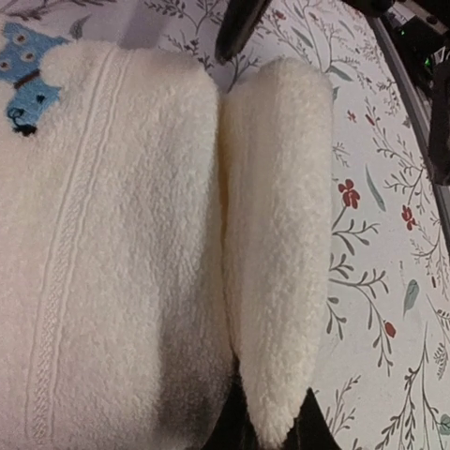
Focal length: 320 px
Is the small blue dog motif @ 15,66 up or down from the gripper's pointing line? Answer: up
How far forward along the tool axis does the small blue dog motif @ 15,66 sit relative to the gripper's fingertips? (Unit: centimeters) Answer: ~2.7 cm
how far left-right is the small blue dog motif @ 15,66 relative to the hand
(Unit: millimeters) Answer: left 86 mm
